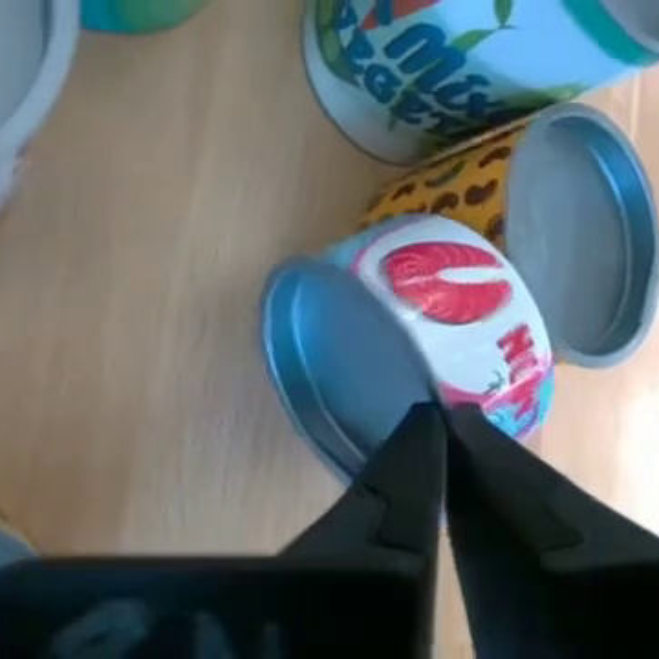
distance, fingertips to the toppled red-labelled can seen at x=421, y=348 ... 1.9 centimetres
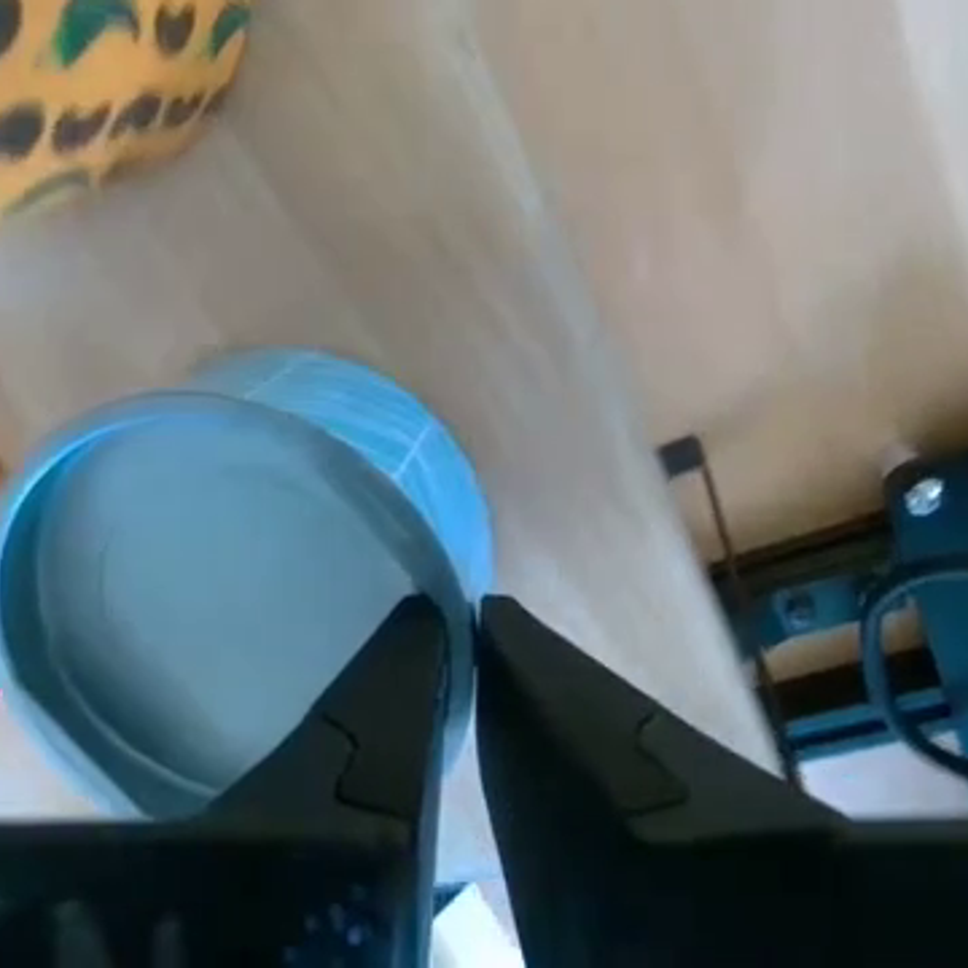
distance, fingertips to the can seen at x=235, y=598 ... 3.3 centimetres
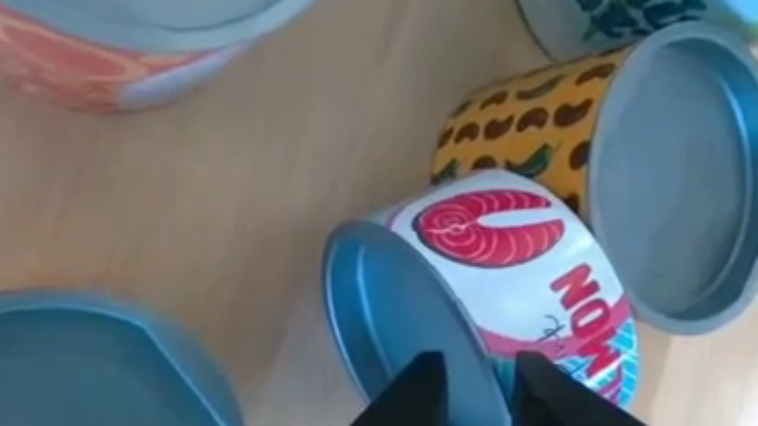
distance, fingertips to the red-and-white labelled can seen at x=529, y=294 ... 1.9 centimetres
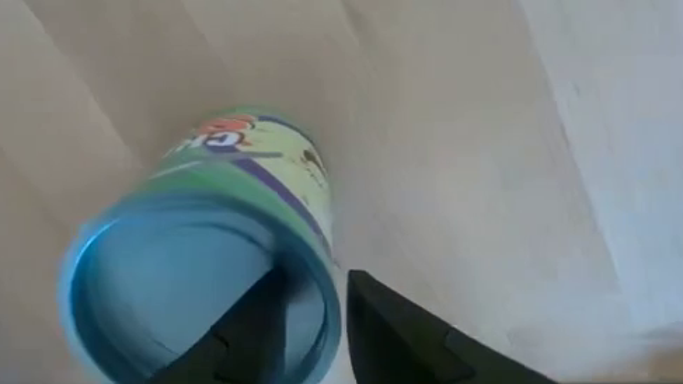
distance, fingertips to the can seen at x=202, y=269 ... 3.0 centimetres
